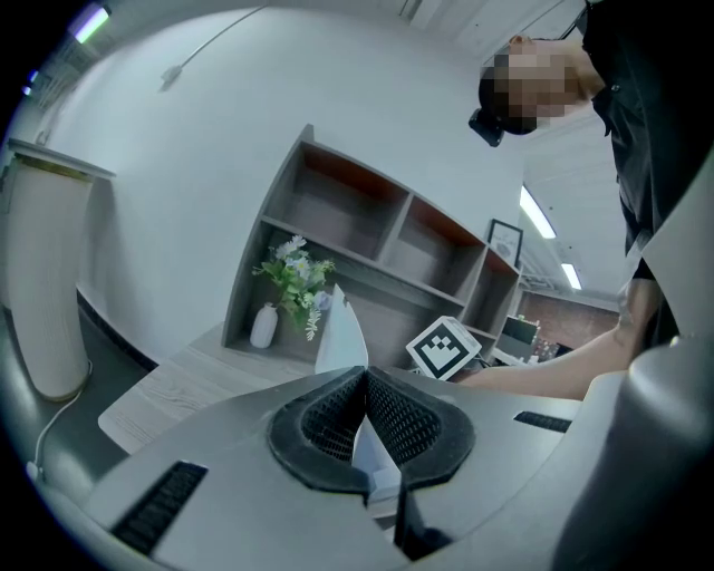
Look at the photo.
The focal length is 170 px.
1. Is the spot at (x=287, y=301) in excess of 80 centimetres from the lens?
no
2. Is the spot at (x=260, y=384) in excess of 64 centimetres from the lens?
no
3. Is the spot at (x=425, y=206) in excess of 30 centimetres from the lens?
yes
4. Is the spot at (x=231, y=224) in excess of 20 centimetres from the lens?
yes
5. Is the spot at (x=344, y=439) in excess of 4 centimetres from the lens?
yes
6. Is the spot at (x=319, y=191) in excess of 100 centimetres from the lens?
no
